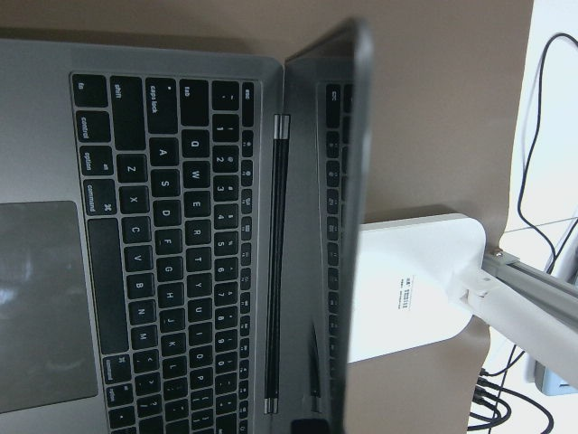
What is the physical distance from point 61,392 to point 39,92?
7.34 inches

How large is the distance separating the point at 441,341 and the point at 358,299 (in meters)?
0.130

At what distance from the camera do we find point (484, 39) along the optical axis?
32.9 centimetres

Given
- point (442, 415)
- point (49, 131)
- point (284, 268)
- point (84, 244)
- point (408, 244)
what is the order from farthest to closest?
point (442, 415)
point (408, 244)
point (284, 268)
point (84, 244)
point (49, 131)

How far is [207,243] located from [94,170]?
0.083 meters

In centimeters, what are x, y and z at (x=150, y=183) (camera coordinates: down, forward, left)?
(-2.1, 25.6, 8.4)

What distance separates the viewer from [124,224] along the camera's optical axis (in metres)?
0.255

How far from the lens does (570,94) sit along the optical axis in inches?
21.40

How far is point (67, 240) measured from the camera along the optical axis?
0.246m

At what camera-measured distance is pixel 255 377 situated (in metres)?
0.328

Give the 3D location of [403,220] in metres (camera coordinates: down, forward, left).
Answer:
(0.001, 0.342, -0.093)

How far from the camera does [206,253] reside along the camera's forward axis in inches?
11.09

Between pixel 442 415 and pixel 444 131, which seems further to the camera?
pixel 442 415

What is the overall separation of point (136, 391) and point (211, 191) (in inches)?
5.86

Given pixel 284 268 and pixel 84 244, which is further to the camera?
pixel 284 268

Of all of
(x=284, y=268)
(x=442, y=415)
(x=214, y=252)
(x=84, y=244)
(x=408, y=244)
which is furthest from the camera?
(x=442, y=415)

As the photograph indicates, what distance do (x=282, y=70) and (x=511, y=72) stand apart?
0.208 m

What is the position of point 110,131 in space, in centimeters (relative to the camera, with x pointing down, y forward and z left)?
(-5.0, 23.9, 10.2)

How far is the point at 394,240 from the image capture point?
0.333 meters

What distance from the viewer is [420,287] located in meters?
0.353

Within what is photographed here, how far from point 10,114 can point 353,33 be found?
0.205 m

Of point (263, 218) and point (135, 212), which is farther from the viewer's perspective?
point (263, 218)

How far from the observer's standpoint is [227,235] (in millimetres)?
285
